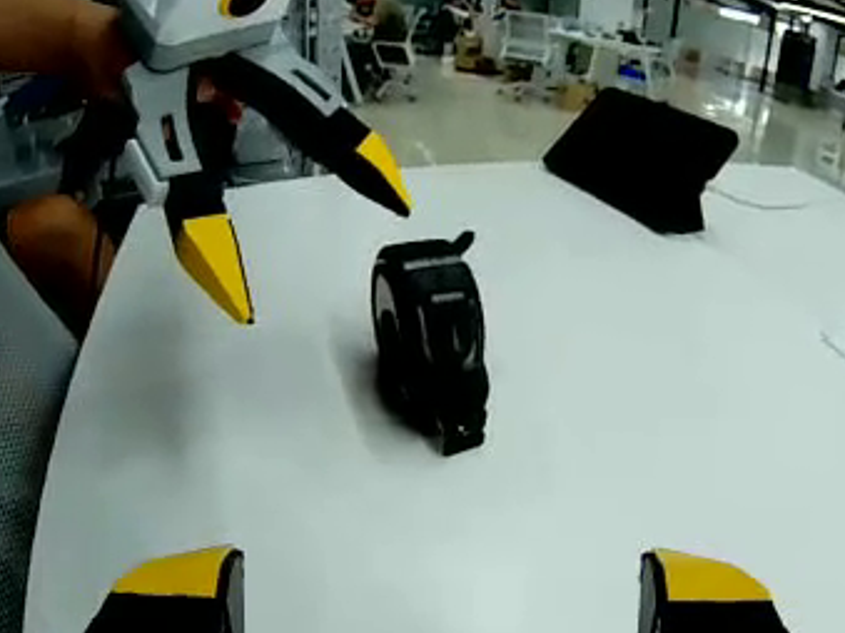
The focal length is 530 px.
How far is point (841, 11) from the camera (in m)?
3.965
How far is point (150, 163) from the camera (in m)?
0.207
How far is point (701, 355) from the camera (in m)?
0.352
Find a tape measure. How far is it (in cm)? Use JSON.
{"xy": [427, 342], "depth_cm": 25.4}
